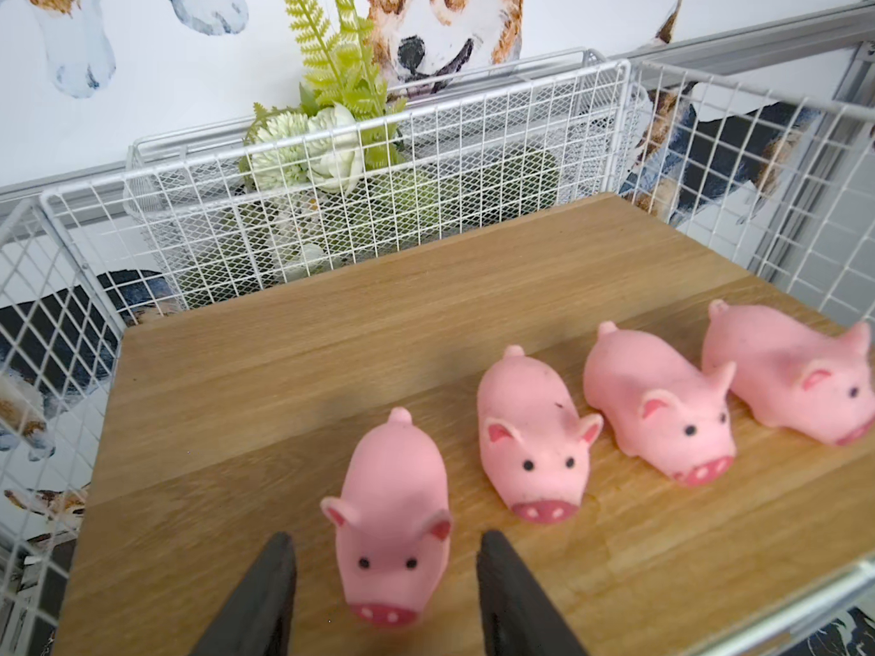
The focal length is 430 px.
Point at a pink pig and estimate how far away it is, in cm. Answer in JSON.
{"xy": [804, 387], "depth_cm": 12.6}
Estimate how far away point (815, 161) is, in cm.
59.6
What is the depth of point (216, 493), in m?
0.145
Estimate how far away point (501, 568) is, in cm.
8.4
